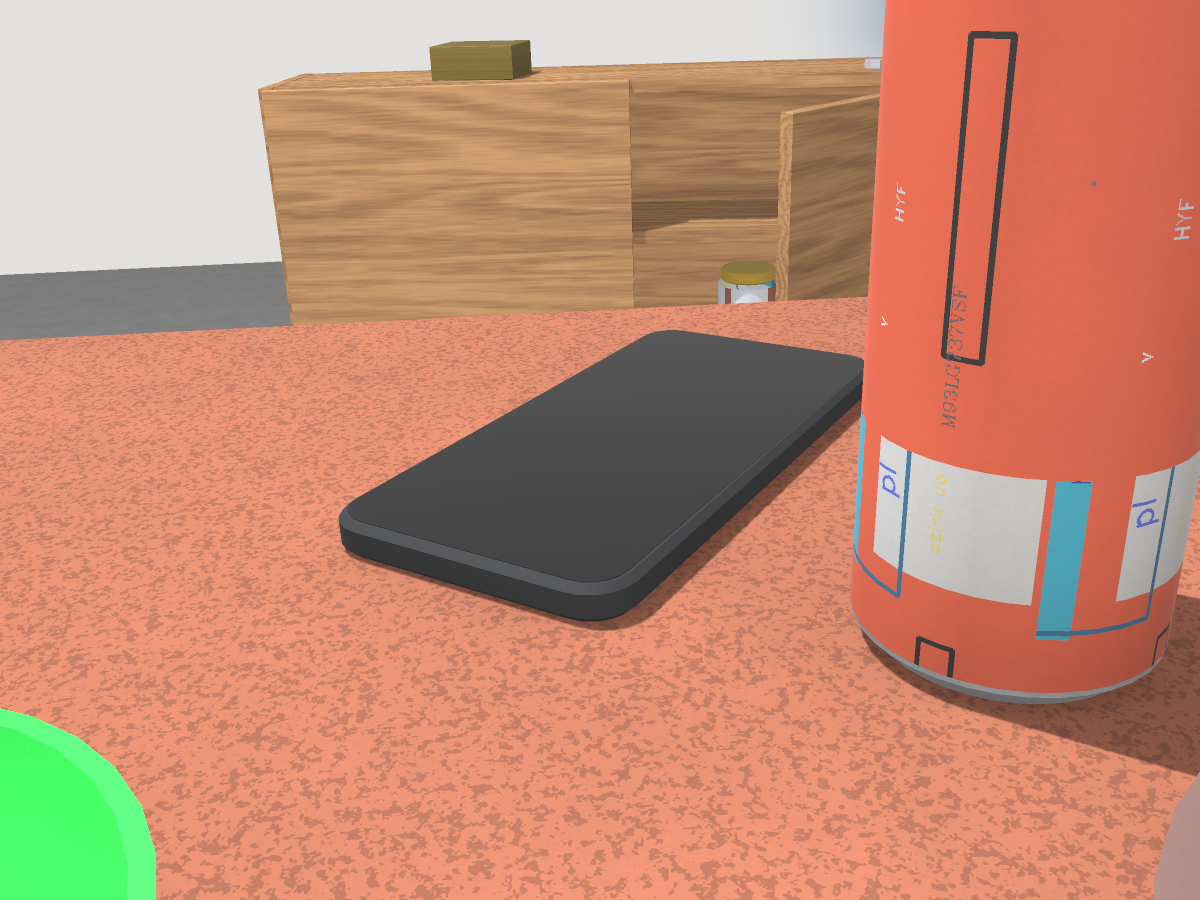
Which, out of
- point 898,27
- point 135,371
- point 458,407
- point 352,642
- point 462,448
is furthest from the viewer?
point 135,371

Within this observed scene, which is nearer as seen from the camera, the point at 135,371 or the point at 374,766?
the point at 374,766

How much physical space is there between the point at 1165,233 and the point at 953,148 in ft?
0.098

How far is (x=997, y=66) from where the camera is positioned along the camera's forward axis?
15.1cm

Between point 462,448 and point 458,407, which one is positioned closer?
point 462,448

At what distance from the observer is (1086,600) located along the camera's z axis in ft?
0.576

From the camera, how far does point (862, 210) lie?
1.171 metres

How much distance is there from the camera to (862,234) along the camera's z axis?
1.183 m

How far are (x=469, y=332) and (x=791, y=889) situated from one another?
25.8cm

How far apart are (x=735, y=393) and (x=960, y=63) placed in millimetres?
150

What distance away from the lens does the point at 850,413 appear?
0.306 m

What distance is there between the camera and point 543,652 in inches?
8.13

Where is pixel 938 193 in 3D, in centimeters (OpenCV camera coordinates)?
(4.7, -3.6, 16.3)

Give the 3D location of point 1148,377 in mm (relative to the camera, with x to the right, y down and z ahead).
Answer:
(76, -10, 162)

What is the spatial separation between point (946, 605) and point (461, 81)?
4.362 ft

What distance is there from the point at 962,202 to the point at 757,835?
0.302 ft

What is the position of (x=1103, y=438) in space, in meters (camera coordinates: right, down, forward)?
(0.071, -0.002, 0.165)

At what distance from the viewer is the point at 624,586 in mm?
213

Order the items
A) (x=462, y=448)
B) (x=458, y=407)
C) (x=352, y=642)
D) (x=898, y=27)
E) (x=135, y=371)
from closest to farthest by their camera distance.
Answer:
(x=898, y=27) → (x=352, y=642) → (x=462, y=448) → (x=458, y=407) → (x=135, y=371)

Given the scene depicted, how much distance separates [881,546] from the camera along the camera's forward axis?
19.1 centimetres

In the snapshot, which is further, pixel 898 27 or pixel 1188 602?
pixel 1188 602

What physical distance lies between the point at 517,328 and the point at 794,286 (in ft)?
2.546

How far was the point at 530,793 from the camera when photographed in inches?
6.77
